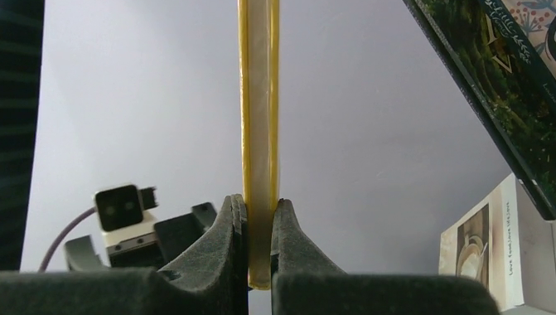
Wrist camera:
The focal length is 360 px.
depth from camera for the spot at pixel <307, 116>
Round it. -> 63 cm
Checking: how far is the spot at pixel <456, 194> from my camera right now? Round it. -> 60 cm
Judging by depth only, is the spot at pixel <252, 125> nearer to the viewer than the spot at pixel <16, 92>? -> yes
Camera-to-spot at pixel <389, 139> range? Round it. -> 61 cm
